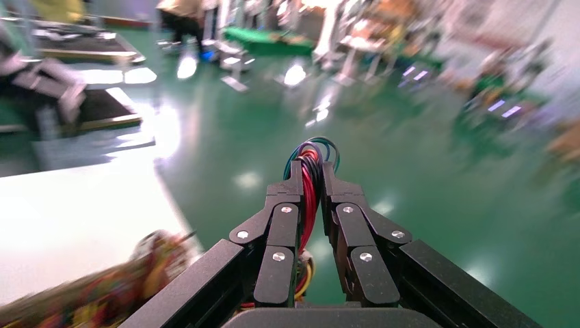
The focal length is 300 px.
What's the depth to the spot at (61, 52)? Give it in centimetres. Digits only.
134.6

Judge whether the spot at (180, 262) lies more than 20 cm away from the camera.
Yes.

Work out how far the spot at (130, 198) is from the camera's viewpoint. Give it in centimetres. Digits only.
88.5

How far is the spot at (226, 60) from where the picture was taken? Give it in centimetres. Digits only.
410.1

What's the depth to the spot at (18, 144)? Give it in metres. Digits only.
1.852

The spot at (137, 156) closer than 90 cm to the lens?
No.

